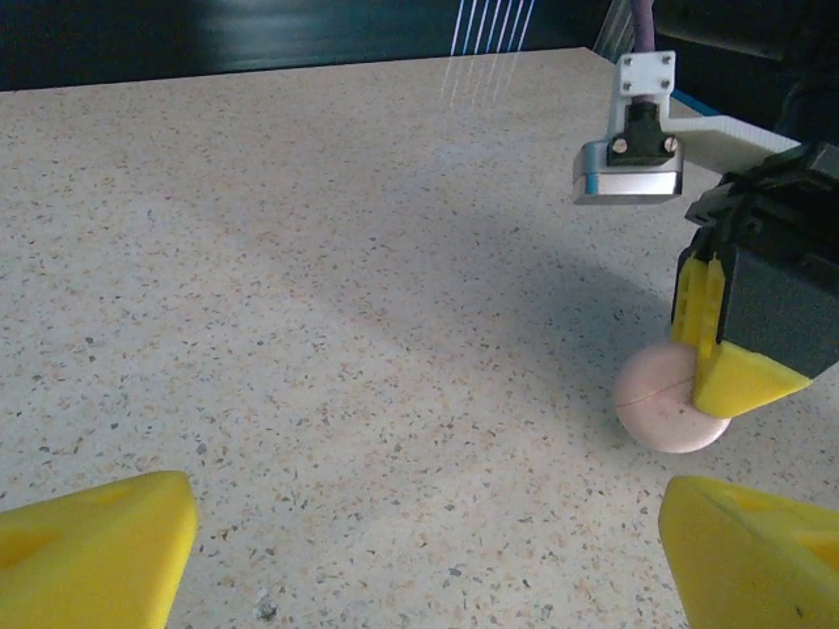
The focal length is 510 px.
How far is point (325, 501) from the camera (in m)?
0.21
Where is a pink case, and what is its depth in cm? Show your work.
Pixel: (665, 404)
Edges: (639, 351), (691, 451)
Apparent size = sqrt((691 - 639)**2 + (451 - 351)**2) = 113 px
Real size ~ 4.8 cm
Depth = focal length * real size / apparent size = 510 * 4.8 / 113 = 21.7 cm
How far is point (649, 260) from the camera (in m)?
0.38
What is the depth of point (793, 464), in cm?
27.2
